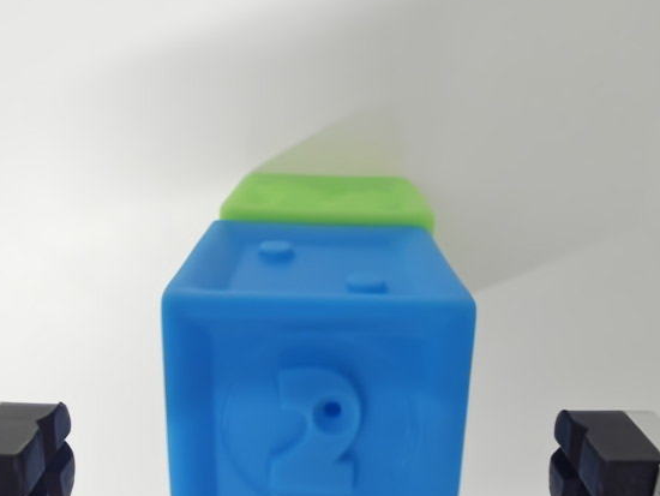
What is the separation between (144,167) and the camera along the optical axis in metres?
0.20

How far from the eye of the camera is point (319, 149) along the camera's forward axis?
0.659ft

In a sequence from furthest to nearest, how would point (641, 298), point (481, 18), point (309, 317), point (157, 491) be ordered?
point (157, 491), point (641, 298), point (481, 18), point (309, 317)

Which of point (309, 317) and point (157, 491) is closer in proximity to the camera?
point (309, 317)

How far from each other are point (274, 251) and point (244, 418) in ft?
0.12

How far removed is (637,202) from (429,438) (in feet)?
0.45

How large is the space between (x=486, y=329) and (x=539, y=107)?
0.257ft

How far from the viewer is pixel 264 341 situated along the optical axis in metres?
0.11

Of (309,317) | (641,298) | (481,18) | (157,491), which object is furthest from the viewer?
(157,491)

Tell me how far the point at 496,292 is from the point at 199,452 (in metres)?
0.14

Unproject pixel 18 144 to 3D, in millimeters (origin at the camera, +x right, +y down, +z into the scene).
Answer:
(-102, -34, 200)

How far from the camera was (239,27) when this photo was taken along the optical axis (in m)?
0.19

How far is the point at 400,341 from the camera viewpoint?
4.17 inches

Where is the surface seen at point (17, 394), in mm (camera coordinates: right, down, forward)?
(-116, 54, 225)

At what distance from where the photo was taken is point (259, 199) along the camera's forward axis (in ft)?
0.54

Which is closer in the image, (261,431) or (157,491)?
(261,431)

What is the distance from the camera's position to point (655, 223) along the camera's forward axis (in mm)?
208

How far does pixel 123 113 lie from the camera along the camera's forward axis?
0.20 metres

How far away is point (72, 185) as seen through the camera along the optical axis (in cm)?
20.4

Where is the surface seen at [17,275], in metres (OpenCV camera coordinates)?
(-0.109, 0.010, 0.213)

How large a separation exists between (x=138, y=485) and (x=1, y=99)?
0.490ft

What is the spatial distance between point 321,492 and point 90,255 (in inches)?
5.27
